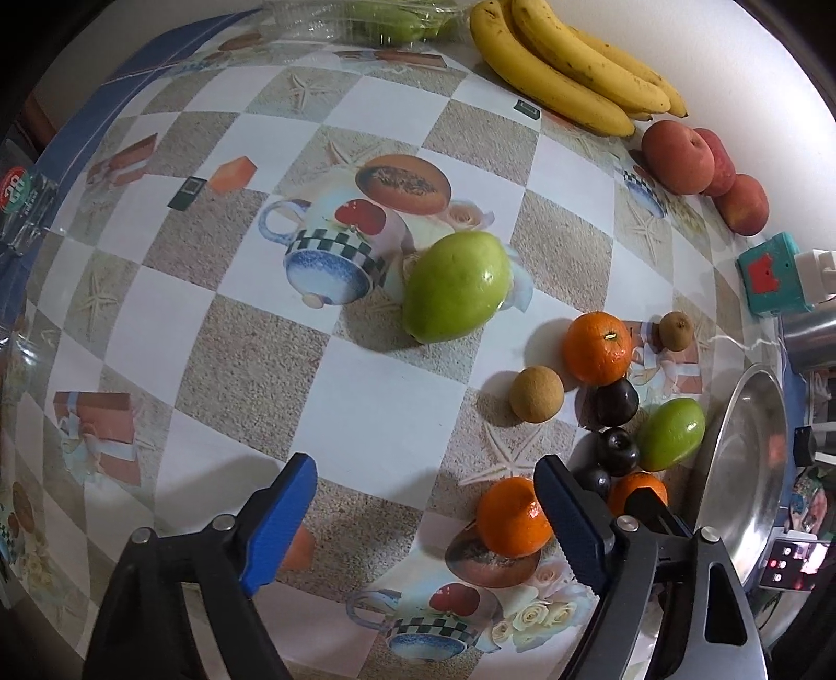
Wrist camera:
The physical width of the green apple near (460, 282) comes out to 3.7 centimeters.
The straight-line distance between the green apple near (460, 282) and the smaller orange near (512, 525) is 9.9 centimeters.
